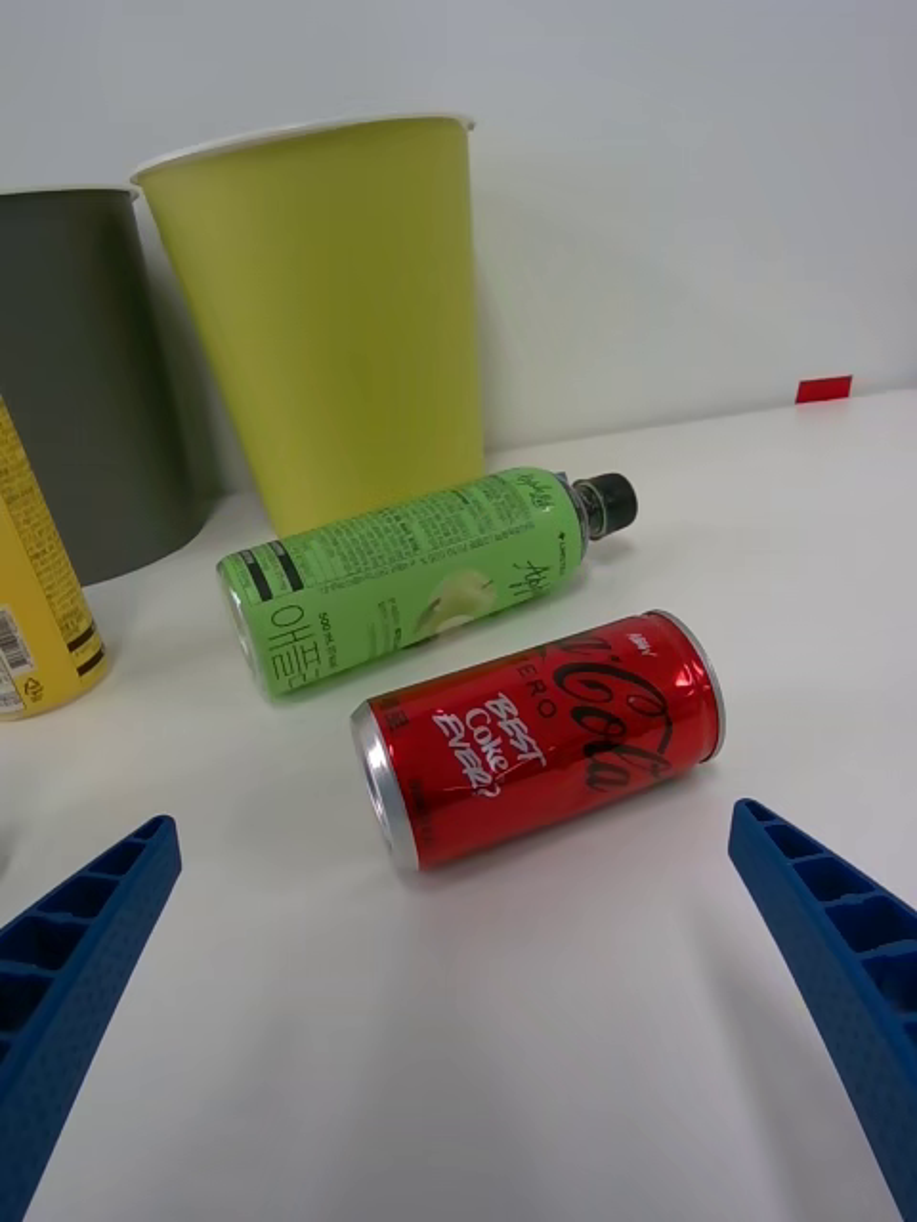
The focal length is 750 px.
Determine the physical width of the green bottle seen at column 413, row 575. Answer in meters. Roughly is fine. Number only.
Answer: 0.06
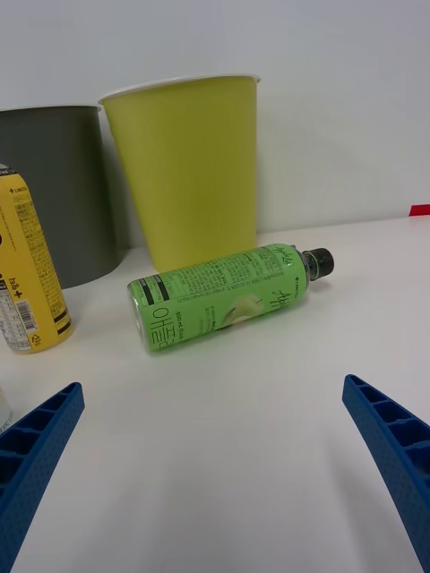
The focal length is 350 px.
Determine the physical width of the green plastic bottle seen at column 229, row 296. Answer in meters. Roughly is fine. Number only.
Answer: 0.06
